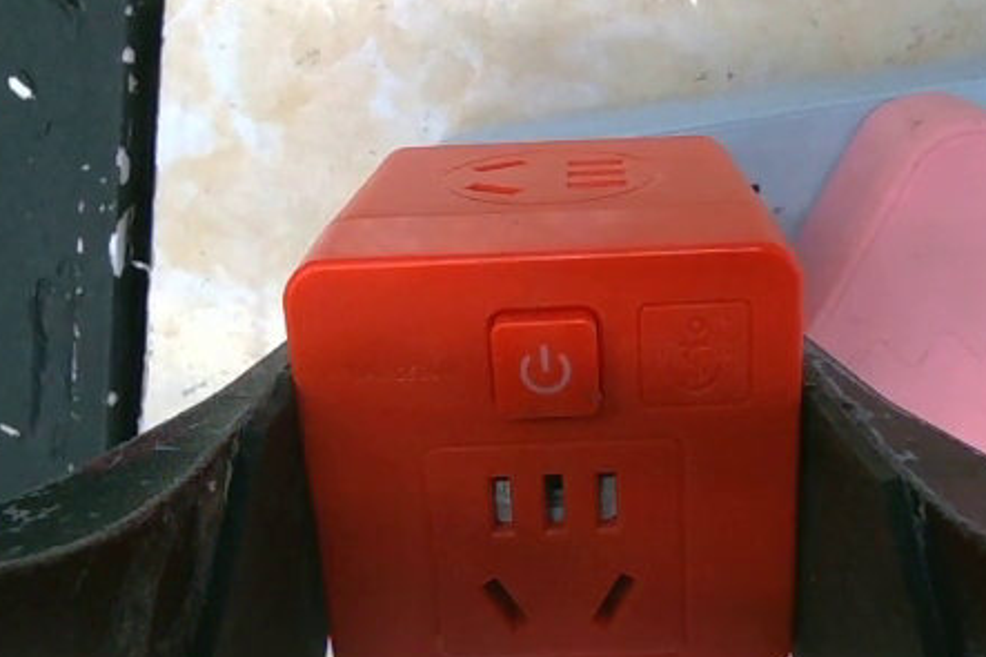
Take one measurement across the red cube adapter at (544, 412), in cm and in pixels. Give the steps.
True size ≈ 5.7 cm
Edge pixels: (303, 422), (797, 402)
Size in pixels = √((797 − 303)² + (422 − 402)²) = 494 px
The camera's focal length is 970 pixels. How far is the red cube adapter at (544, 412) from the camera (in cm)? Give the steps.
Distance = focal length × true size ÷ size in pixels = 970 × 5.7 ÷ 494 = 11.2 cm
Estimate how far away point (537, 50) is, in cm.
21.5
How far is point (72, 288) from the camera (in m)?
0.214
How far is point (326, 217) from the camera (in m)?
0.217
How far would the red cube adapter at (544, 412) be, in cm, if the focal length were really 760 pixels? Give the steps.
Distance = focal length × true size ÷ size in pixels = 760 × 5.7 ÷ 494 = 8.8 cm
